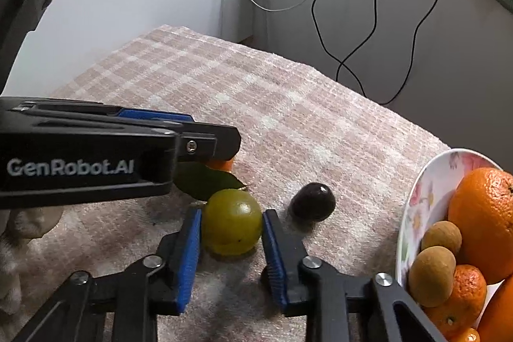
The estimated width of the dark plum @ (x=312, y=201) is 2.6 centimeters.
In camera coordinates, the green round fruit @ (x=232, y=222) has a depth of 11.2 centimeters.
